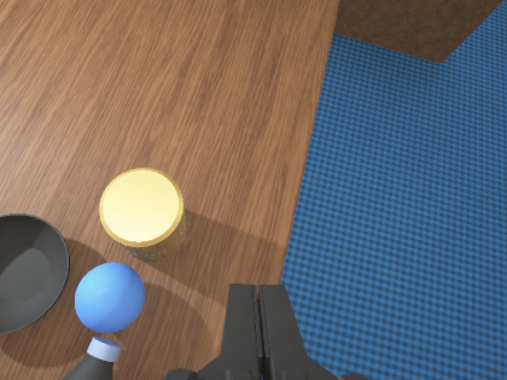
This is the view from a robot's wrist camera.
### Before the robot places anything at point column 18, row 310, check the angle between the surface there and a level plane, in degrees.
34°

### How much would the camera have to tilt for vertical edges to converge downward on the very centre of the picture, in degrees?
20°

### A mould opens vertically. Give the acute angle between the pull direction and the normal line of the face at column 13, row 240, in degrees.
34°

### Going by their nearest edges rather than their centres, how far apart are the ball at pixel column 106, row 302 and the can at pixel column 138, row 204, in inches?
0.5 inches

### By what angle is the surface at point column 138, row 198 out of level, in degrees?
0°

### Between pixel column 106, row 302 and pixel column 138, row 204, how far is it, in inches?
3.8 inches

